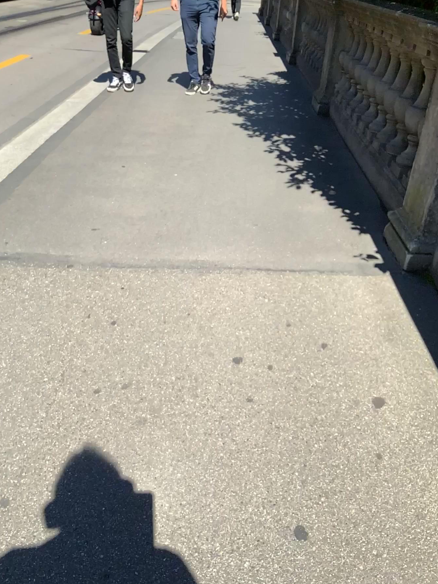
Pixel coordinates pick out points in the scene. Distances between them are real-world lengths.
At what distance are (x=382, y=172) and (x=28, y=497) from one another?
2.80 m

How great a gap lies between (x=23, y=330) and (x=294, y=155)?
8.92 ft

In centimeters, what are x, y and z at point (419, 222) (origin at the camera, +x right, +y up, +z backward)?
(96, 34, -251)

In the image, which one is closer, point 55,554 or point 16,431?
point 55,554

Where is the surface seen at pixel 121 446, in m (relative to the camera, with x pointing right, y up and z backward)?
(-0.29, -0.46, -1.59)

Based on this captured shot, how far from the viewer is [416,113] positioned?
10.0ft

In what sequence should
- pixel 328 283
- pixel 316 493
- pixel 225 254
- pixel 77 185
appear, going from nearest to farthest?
pixel 316 493 < pixel 328 283 < pixel 225 254 < pixel 77 185

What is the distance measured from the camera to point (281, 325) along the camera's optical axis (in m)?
2.16

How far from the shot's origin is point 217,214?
308 cm

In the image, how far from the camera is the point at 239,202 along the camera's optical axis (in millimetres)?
3257

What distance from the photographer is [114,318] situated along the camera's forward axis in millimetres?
2156

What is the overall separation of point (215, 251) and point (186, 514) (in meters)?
1.50

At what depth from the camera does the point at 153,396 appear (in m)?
1.78

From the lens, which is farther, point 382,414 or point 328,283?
point 328,283

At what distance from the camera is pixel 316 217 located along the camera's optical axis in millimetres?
3094

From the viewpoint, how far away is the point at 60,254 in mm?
2582

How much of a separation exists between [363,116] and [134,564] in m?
3.59

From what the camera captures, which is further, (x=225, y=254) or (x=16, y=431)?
(x=225, y=254)

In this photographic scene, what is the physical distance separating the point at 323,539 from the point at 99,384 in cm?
88

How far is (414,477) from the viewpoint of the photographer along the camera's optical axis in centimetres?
152

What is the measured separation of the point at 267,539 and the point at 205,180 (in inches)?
104

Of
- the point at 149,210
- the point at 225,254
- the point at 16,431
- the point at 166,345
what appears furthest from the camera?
the point at 149,210

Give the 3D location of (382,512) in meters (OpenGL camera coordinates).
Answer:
(0.44, -0.59, -1.42)
